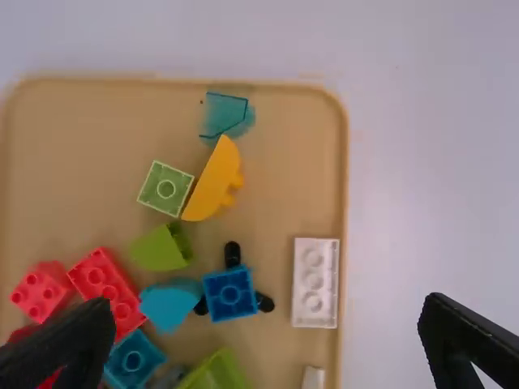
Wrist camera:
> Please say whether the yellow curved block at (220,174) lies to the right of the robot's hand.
No.
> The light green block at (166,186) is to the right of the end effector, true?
No.
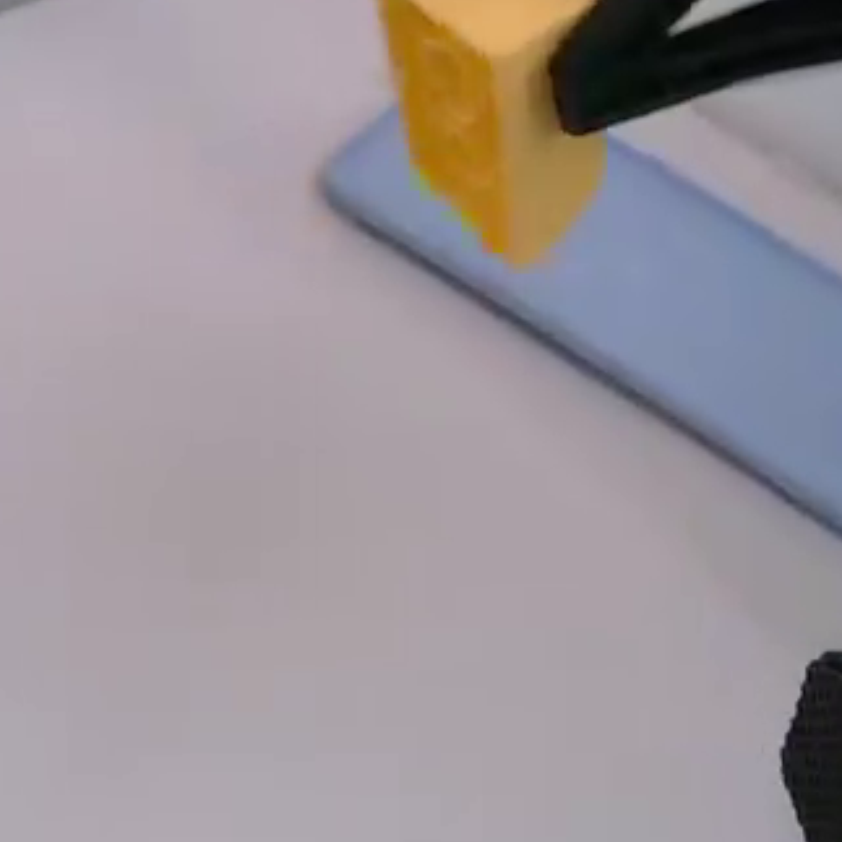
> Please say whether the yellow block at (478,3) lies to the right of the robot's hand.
Yes.
